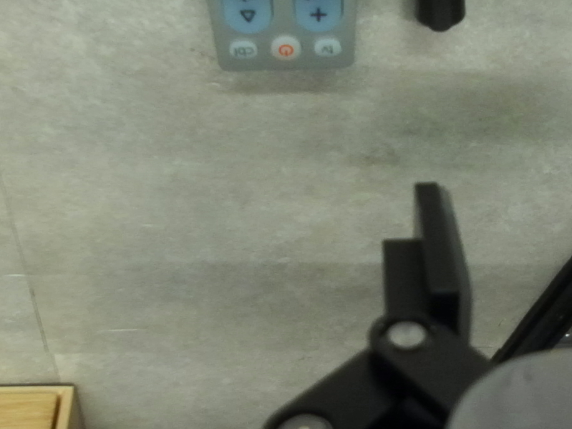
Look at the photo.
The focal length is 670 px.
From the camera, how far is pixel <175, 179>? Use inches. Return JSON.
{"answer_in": 12.3}
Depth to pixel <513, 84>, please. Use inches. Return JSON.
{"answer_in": 10.6}
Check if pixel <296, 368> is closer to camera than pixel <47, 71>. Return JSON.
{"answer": false}
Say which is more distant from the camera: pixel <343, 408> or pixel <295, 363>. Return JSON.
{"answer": "pixel <295, 363>"}
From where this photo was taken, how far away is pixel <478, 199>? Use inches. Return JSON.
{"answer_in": 12.9}
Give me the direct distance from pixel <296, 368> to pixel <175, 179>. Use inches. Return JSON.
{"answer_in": 8.0}
